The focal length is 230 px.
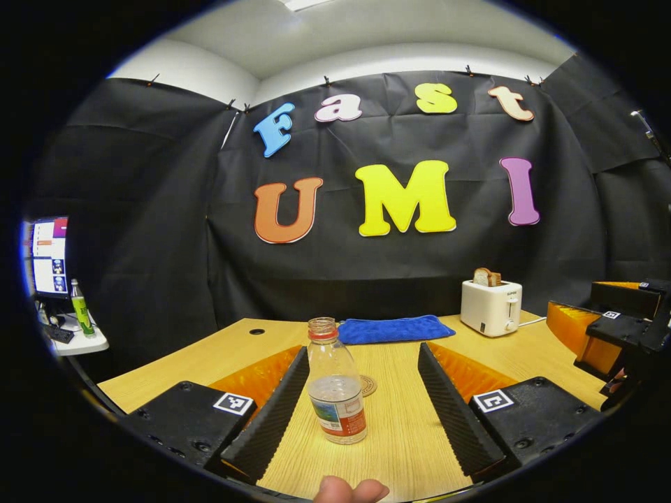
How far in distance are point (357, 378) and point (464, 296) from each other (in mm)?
535

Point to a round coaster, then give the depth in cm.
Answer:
(369, 384), 33.7 cm

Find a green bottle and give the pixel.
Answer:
(82,307)

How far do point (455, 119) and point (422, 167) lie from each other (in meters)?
0.336

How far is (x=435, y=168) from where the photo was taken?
2.218ft

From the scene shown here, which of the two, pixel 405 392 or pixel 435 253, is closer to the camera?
pixel 405 392

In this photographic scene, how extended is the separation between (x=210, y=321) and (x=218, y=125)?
1.098 m

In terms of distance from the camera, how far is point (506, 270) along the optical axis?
0.610 metres

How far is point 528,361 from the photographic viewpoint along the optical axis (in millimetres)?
273

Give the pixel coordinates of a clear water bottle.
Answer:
(337,391)

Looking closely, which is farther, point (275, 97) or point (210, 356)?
point (275, 97)

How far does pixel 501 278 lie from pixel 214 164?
135.3 cm

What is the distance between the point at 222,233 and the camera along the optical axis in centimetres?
87.4

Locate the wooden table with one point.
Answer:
(403, 447)

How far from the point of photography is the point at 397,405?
25.9cm

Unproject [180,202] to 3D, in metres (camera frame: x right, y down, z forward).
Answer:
(-0.667, -0.232, 0.762)

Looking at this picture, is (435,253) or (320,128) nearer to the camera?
(435,253)

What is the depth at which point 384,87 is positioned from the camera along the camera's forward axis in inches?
30.34

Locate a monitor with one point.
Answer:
(50,255)

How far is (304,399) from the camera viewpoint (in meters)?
0.296

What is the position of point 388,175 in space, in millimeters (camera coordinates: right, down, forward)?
(178, -301, 720)

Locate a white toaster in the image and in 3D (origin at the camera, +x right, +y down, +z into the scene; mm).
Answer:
(491, 307), at (371, 155, 426)

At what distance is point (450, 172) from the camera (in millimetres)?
665
